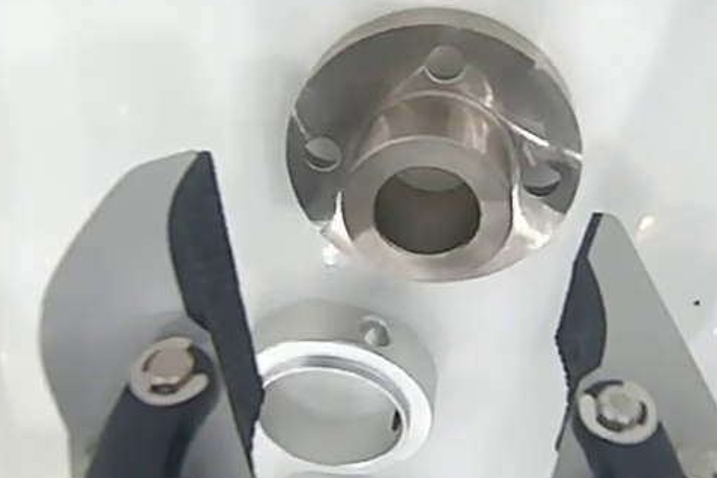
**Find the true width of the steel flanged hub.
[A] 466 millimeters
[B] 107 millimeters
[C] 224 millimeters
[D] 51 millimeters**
[D] 51 millimeters

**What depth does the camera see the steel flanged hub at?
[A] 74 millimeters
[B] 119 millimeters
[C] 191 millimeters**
[B] 119 millimeters

